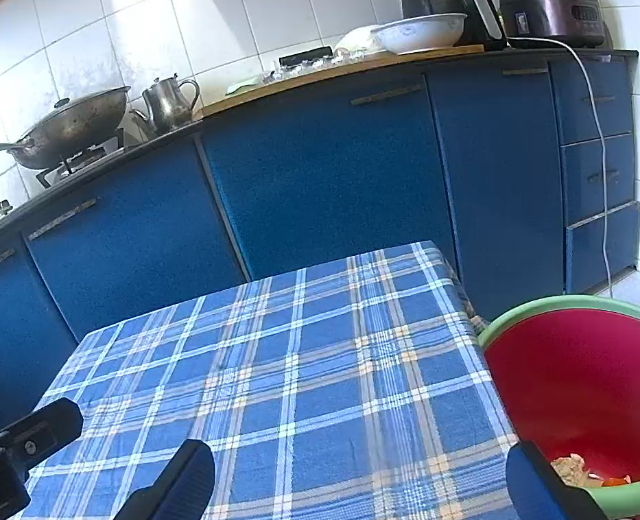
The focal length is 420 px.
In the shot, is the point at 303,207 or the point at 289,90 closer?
the point at 289,90

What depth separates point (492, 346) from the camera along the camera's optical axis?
1.197ft

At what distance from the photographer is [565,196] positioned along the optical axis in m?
1.012

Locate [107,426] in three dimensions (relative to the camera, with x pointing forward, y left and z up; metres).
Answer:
(0.379, 0.230, -0.164)

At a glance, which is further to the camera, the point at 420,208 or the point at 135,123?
the point at 135,123

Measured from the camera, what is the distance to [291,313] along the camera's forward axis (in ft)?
1.533

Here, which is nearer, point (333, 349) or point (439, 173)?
point (333, 349)

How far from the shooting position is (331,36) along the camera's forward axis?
119.5 cm

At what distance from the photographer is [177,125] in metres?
1.047

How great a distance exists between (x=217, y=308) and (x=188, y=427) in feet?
0.723

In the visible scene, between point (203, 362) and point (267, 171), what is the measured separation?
0.433 m

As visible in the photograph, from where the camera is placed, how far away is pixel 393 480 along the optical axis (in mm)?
231

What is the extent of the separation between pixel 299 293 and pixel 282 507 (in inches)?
11.68

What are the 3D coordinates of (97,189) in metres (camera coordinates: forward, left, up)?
(0.680, 0.400, 0.140)

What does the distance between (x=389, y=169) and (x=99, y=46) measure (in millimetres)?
921

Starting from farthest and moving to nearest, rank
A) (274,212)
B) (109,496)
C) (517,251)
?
(517,251), (274,212), (109,496)

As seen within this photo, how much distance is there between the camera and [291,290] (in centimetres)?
52.0

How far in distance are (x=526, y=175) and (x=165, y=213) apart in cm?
82.6

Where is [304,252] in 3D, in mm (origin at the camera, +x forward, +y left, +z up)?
(840, 31, 16)

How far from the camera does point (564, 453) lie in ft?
1.378

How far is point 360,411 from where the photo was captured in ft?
0.975

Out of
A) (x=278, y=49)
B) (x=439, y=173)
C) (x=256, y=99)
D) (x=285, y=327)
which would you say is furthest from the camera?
(x=278, y=49)

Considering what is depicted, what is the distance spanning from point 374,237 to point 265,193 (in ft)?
0.818
